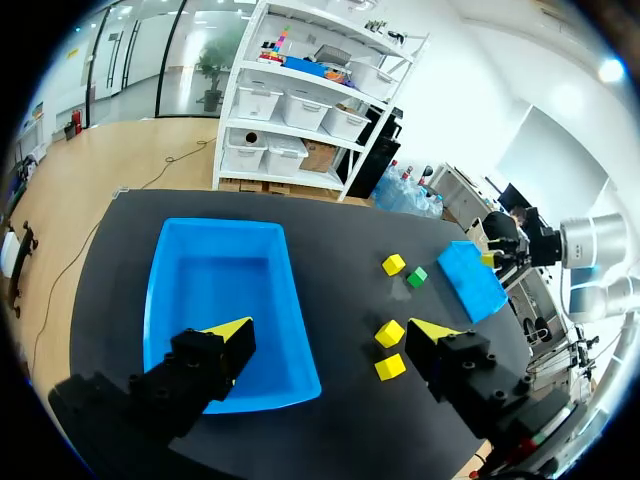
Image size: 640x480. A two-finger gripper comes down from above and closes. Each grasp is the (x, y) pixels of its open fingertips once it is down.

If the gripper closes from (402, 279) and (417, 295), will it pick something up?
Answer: No

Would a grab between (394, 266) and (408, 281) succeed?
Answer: No

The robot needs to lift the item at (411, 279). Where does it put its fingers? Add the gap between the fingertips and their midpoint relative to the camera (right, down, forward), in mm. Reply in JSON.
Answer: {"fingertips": [[406, 271], [422, 287]], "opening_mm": 52, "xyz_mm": [187, 77, 435]}

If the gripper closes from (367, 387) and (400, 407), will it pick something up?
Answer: No

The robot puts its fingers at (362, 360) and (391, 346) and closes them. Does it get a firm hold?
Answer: No

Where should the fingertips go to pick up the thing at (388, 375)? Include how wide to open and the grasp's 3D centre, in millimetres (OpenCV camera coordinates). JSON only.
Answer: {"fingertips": [[368, 358], [400, 380]], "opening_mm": 68, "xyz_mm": [84, 189, 268]}

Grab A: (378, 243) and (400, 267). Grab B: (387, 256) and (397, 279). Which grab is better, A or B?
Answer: B

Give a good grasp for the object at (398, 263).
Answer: [[380, 254], [402, 280]]

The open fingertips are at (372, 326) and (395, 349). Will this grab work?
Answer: Yes

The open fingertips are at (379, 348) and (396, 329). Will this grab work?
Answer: Yes

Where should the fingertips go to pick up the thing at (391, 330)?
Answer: [[374, 325], [396, 346]]

